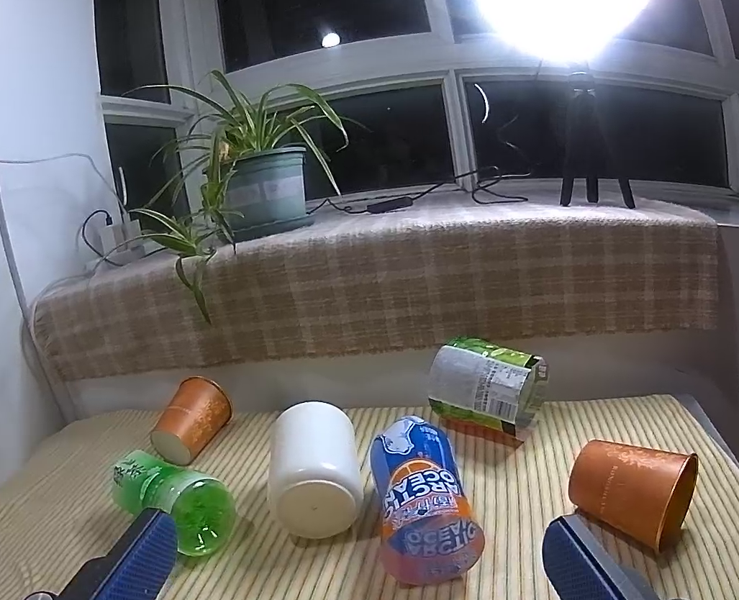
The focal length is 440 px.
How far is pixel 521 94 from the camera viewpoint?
108.7 centimetres

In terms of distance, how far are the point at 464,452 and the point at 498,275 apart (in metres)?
0.183

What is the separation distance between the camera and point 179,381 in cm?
54.2

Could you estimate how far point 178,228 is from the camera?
441 millimetres

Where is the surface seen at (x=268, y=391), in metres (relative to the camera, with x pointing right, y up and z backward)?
(-0.125, -0.111, -0.528)

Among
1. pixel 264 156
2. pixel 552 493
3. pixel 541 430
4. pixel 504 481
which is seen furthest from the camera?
pixel 264 156

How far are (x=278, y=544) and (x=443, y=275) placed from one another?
303mm

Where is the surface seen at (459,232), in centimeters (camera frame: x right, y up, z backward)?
(9.1, 7.0, -44.3)

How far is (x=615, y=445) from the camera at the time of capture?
271 mm

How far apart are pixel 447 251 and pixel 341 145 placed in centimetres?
88.8

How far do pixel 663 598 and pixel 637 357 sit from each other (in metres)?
0.314

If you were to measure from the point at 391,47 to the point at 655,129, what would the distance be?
31.00 inches

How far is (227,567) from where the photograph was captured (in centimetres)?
27.6

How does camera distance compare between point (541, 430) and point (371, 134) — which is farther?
point (371, 134)

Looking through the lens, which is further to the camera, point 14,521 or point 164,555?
point 14,521

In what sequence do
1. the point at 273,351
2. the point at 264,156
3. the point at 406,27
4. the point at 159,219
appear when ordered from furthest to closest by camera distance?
1. the point at 406,27
2. the point at 264,156
3. the point at 273,351
4. the point at 159,219

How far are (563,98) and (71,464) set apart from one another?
1.352 m

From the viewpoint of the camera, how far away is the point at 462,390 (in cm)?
39.1

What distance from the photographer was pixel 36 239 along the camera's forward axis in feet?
1.923

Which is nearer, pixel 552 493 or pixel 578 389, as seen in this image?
pixel 552 493

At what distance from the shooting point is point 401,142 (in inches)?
47.12

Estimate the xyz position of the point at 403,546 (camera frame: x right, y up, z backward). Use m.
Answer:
(0.021, -0.145, -0.233)

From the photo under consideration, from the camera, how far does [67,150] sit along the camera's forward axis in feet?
2.175
